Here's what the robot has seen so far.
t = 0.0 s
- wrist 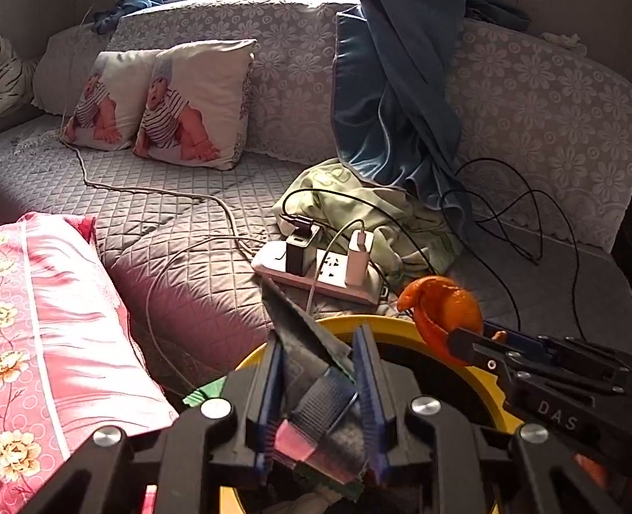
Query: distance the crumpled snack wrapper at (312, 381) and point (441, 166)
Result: Just about 670 mm.
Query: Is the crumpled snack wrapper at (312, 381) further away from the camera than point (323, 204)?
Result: No
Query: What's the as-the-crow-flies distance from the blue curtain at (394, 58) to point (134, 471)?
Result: About 830 mm apart.
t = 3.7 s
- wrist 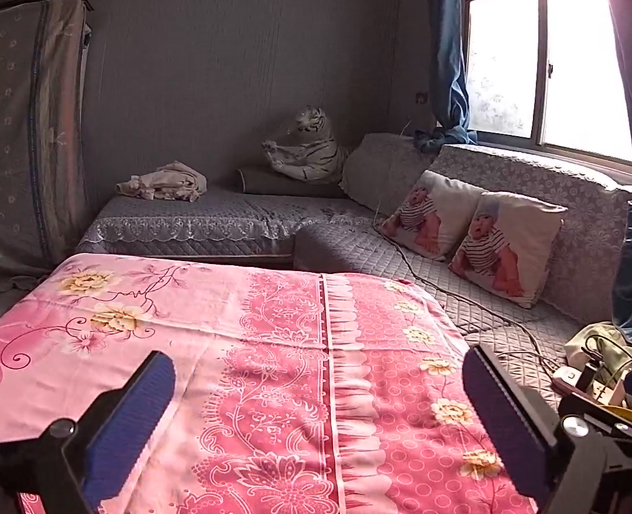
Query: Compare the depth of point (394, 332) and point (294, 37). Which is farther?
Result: Point (294, 37), by depth.
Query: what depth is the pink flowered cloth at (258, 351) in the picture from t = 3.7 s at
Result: 461 mm, roughly.
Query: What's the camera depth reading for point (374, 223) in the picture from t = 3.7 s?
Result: 1814 mm from the camera.
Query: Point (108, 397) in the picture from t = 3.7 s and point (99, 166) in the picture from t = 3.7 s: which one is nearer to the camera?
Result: Closer: point (108, 397) in the picture from t = 3.7 s
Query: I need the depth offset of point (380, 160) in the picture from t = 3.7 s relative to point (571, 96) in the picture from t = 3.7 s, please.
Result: Estimated 765 mm.
